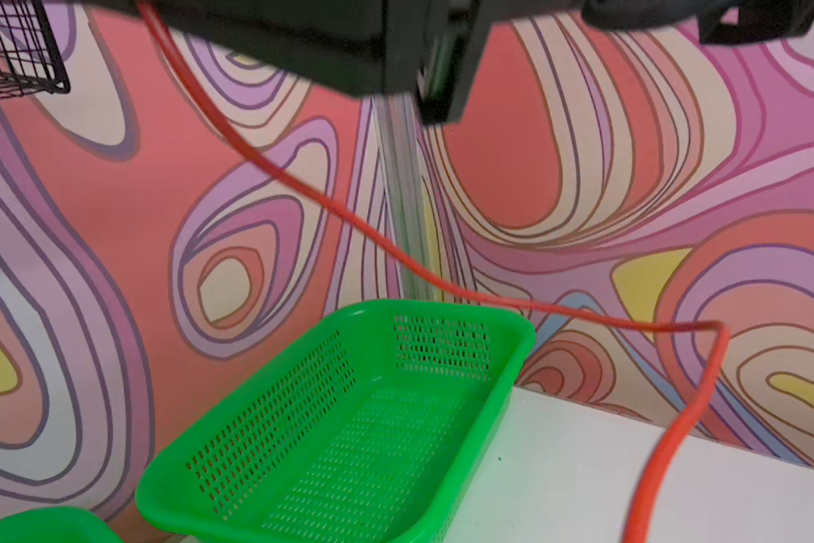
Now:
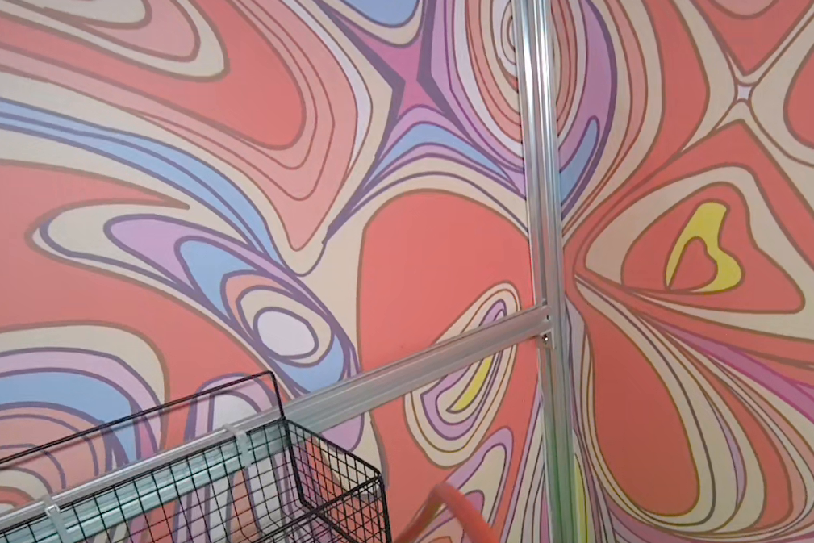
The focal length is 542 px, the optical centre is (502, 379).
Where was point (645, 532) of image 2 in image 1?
[504, 257]
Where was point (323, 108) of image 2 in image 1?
out of view
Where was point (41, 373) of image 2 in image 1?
out of view
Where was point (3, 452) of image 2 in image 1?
out of view
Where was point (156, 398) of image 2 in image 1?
out of view
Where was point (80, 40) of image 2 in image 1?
out of view
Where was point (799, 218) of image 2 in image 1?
out of view
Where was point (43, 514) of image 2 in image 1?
out of view
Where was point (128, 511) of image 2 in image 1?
out of view
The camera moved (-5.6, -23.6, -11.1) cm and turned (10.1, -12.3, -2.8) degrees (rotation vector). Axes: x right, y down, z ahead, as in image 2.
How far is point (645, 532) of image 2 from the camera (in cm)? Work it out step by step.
Match in image 1: (504, 257)
Lens distortion: small, but non-square pixels can throw off triangulation
Depth by eye ≈ 81.2 cm
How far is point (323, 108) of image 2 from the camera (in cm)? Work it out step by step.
Match in image 1: out of view, so can't triangulate
Depth by eye ≈ 52.9 cm
